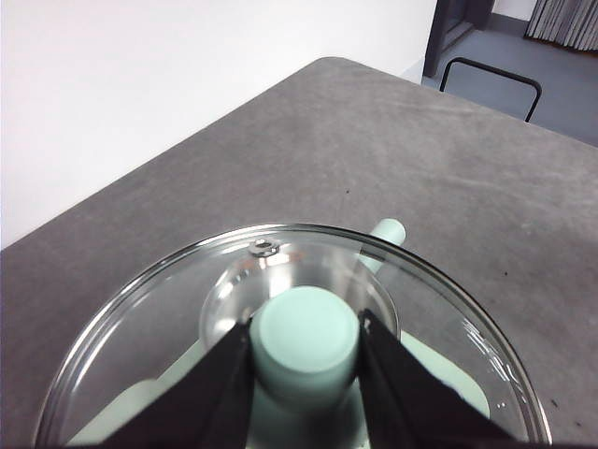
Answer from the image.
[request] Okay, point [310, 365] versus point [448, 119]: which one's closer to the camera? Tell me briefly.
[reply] point [310, 365]
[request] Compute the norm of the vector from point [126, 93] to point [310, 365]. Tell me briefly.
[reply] ~58.9 cm
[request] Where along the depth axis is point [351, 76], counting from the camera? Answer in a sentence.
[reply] That's 89.3 cm.
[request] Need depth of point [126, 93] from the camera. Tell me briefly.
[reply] 59.0 cm, roughly.
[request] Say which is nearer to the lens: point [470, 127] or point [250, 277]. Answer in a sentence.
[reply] Point [250, 277] is closer.
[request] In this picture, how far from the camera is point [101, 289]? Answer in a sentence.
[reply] It's roughly 50.5 cm from the lens.
